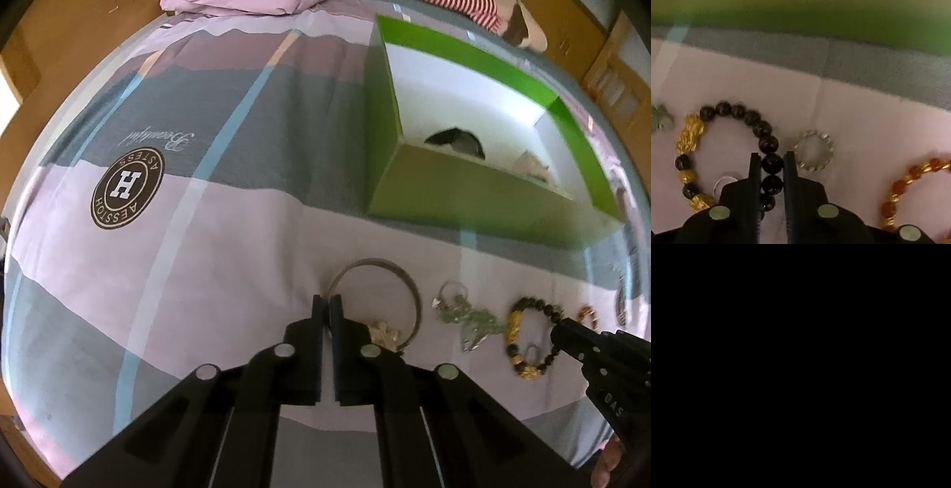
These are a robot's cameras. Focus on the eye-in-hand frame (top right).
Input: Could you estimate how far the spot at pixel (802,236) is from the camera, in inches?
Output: Approx. 3.0 inches
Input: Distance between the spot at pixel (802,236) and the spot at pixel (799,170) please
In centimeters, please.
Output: Approx. 6.6 centimeters
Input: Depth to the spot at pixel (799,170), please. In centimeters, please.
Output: Approx. 14.1 centimeters
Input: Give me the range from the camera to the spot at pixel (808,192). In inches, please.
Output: Approx. 3.7 inches
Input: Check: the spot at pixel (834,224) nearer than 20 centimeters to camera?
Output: Yes
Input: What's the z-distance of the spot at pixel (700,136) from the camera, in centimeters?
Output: Approx. 14.8 centimeters
